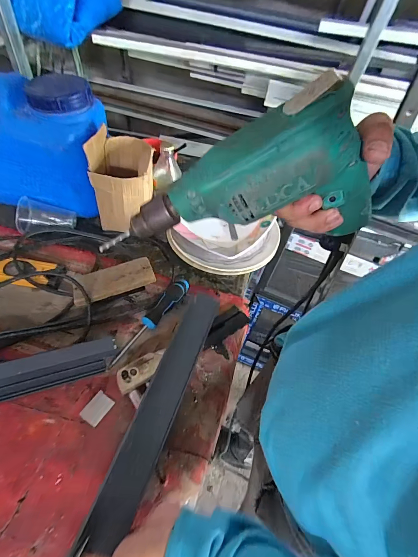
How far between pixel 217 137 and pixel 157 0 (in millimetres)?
496

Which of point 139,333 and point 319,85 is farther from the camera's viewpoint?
point 139,333

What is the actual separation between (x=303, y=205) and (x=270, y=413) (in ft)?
0.736

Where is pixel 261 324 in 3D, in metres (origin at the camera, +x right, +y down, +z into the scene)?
(0.244, 0.215, 1.360)

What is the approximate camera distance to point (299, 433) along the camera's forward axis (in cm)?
26.4

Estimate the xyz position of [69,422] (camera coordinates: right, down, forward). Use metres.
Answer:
(-0.203, 0.209, 0.426)

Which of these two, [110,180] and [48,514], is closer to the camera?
[48,514]

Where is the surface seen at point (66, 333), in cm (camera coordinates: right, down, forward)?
(-24.6, 9.5, 50.4)

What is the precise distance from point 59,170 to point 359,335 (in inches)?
23.39

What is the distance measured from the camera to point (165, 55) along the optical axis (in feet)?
2.715

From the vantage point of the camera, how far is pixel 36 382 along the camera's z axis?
0.447m

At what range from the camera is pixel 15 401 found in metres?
0.430

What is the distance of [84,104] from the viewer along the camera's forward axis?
523 mm

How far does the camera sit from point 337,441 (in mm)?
222

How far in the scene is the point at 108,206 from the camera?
588mm

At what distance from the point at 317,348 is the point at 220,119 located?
1.303m

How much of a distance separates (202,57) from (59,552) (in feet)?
3.441

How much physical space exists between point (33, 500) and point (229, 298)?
0.413m

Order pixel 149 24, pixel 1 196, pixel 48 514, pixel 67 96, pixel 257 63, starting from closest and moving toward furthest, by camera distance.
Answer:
pixel 48 514 → pixel 67 96 → pixel 1 196 → pixel 257 63 → pixel 149 24

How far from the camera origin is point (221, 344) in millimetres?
518

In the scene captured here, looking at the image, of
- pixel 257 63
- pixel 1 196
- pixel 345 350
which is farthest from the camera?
pixel 257 63

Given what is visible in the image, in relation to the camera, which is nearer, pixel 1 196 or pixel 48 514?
pixel 48 514

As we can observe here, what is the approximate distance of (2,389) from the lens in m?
0.433
